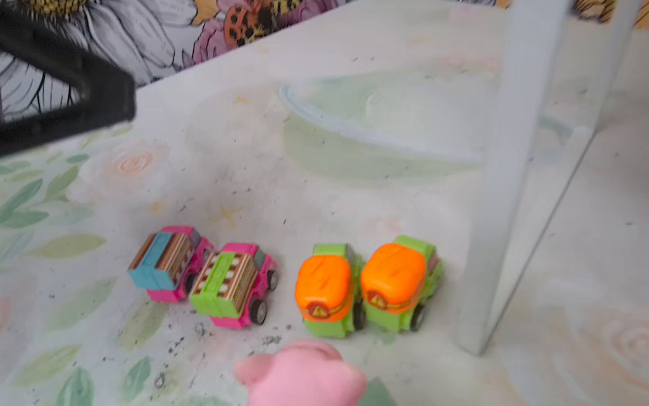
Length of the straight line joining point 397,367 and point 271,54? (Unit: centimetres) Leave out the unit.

43.4

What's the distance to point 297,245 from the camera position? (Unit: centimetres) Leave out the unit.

24.1

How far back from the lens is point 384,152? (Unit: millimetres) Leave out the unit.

309

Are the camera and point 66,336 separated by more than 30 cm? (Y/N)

N

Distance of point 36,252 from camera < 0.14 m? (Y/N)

N

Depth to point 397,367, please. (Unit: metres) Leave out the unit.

0.172

